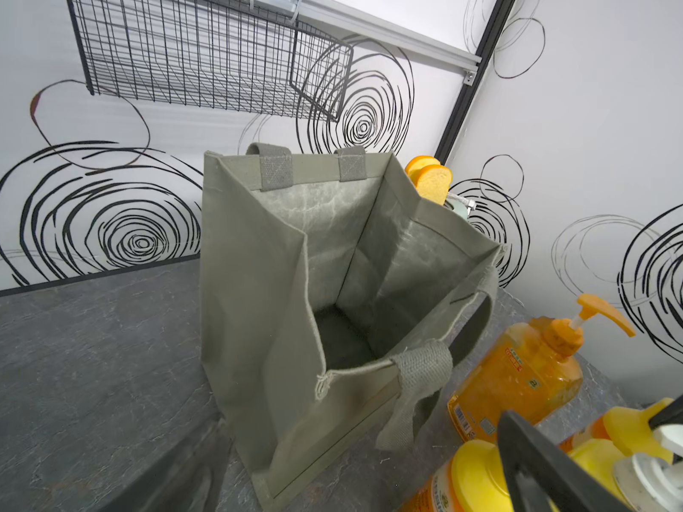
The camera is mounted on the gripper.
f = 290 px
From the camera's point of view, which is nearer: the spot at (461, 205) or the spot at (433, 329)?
The spot at (433, 329).
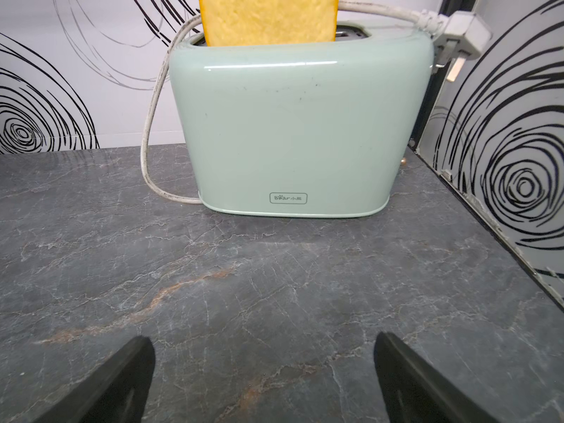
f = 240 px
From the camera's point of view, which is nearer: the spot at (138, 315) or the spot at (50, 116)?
The spot at (138, 315).
